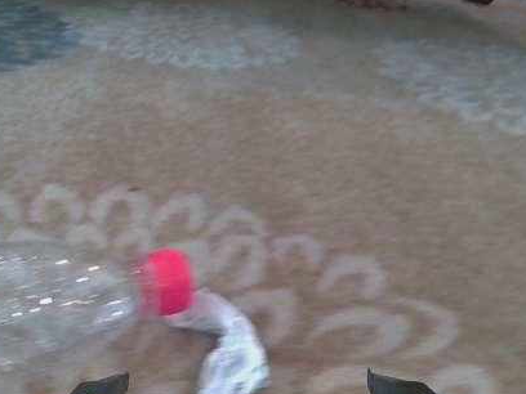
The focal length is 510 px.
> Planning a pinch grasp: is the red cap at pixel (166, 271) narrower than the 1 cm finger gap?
no
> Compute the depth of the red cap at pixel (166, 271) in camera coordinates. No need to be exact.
around 24 cm
